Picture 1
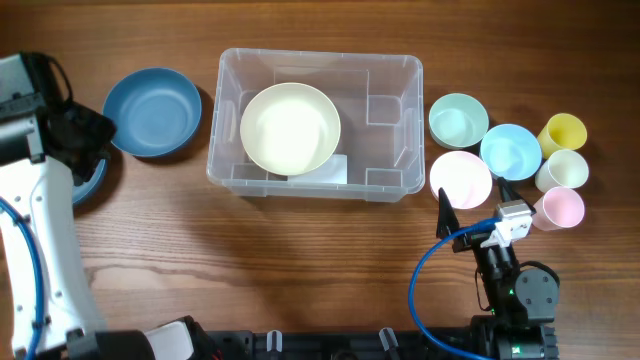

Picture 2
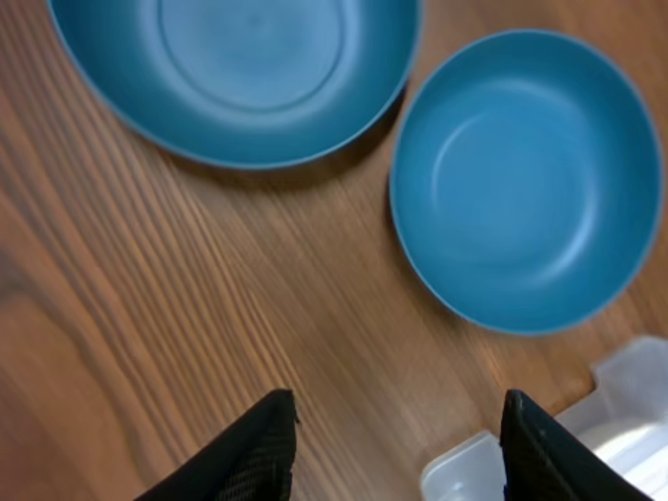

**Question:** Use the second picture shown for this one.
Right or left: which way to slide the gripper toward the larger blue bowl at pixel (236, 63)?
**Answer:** left

